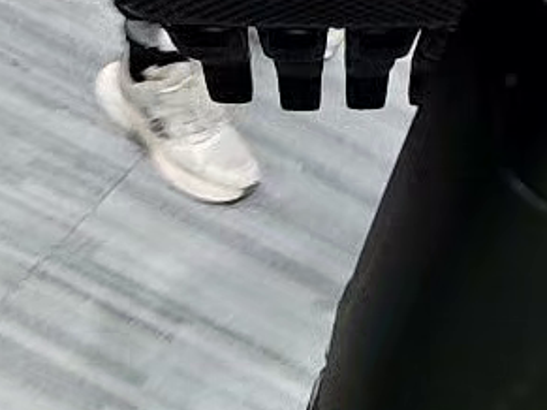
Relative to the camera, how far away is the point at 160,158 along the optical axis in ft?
2.55

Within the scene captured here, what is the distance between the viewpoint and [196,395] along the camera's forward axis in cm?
62.0

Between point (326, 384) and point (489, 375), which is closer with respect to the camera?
point (489, 375)

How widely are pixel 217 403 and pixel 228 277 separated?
0.472ft

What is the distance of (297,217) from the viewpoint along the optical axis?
774 mm

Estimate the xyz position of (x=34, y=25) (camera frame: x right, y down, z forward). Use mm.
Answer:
(-352, -269, 887)

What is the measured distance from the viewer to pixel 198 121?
765 millimetres

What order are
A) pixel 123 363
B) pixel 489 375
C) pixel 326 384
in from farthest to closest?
pixel 123 363
pixel 326 384
pixel 489 375

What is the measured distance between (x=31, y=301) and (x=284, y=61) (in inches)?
22.69

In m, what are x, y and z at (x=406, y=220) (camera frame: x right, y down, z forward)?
(0.016, 0.002, 0.066)

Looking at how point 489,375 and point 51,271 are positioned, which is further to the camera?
point 51,271

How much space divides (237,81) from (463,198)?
0.335 feet

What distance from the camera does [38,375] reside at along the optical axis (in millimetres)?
605

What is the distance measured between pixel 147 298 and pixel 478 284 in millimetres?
635

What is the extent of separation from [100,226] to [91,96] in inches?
8.58

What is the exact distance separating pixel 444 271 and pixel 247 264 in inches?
25.86

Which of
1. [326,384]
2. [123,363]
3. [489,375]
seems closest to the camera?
[489,375]

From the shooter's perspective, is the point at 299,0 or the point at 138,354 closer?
the point at 299,0

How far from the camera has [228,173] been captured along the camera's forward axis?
765 mm

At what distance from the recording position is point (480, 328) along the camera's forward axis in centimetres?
6.0

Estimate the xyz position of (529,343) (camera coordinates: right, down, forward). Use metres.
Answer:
(0.027, 0.015, 0.059)

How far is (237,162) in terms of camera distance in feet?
2.54

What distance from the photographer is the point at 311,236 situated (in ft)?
2.49
